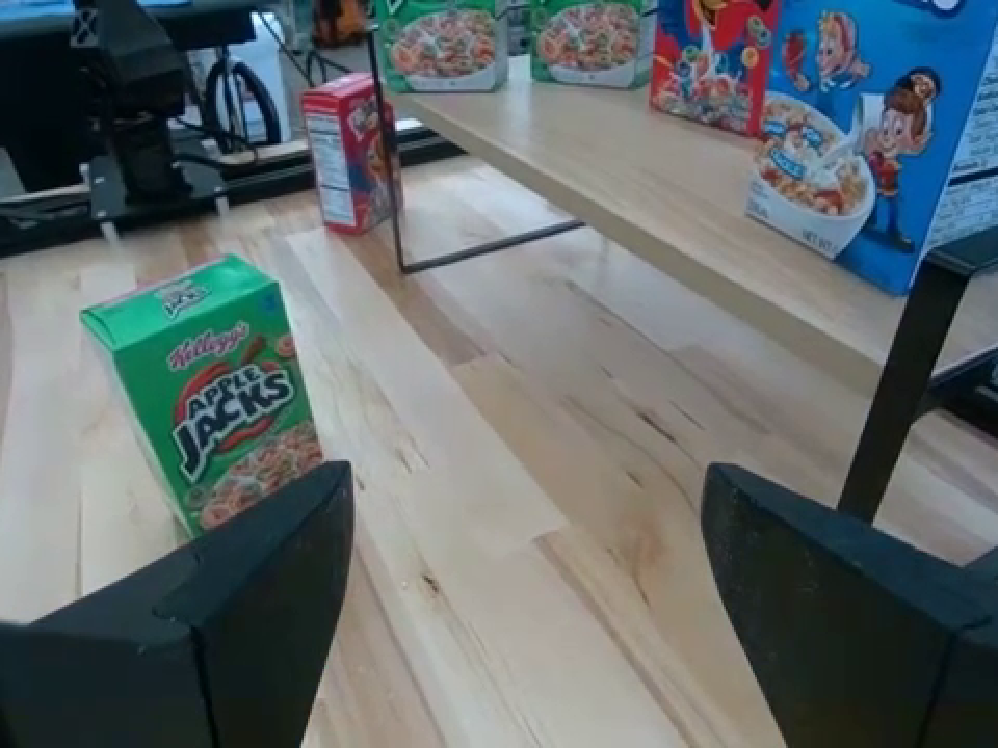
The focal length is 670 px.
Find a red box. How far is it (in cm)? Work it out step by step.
Pixel: (348, 144)
Edges: (340, 77), (370, 226)
Span in pixels = √((370 - 340)² + (226 - 77)²) = 152 px
Physical span ≈ 12.6 cm
Distance from the camera = focal length × physical span / span in pixels = 670 × 12.6 / 152 = 55.5 cm
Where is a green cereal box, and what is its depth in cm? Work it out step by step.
Pixel: (196, 341)
Edges: (137, 424), (294, 347)
Span in pixels = √((294 - 137)² + (424 - 347)²) = 175 px
Physical span ≈ 7.3 cm
Distance from the camera = focal length × physical span / span in pixels = 670 × 7.3 / 175 = 27.9 cm
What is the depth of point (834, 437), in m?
0.36
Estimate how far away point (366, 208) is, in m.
0.61
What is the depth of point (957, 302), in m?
0.15
